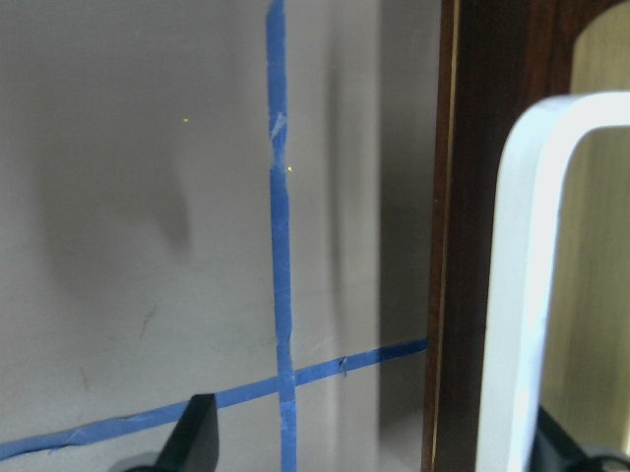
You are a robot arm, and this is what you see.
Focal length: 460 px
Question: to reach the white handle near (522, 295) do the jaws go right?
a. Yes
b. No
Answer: a

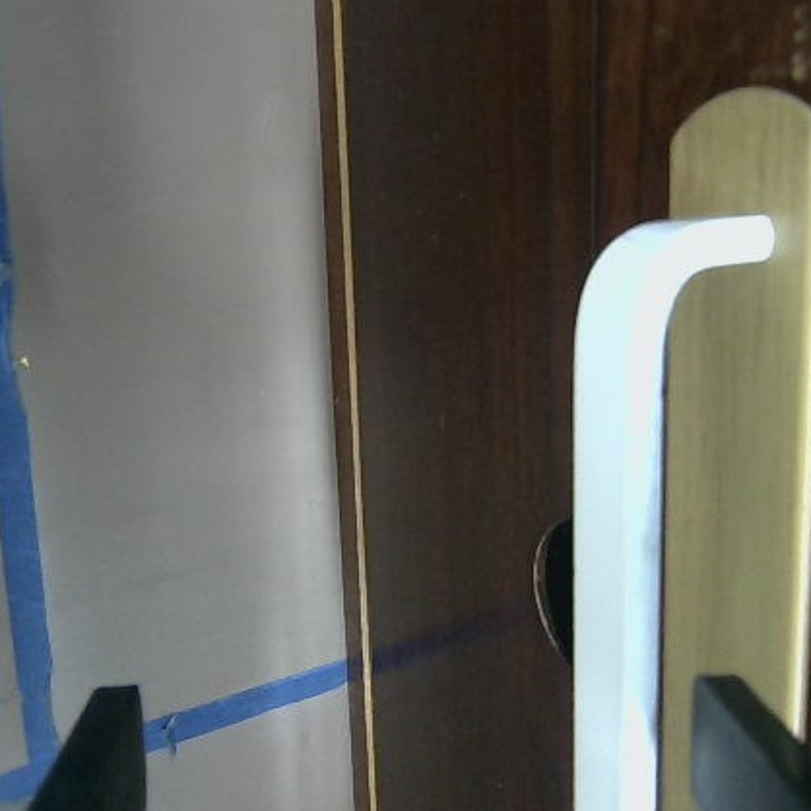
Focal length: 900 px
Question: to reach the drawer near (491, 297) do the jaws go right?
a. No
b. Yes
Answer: b

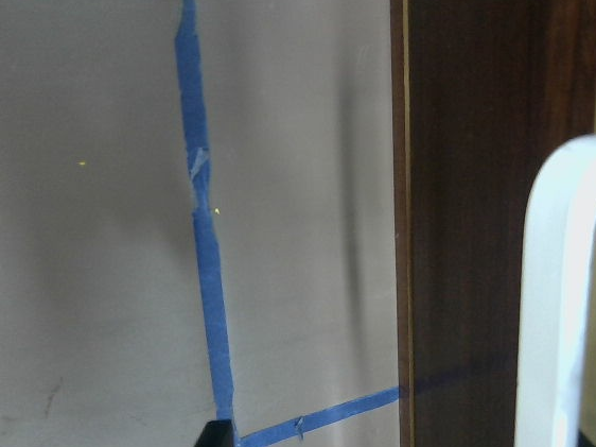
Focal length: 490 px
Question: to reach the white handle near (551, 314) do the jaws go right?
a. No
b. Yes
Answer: b

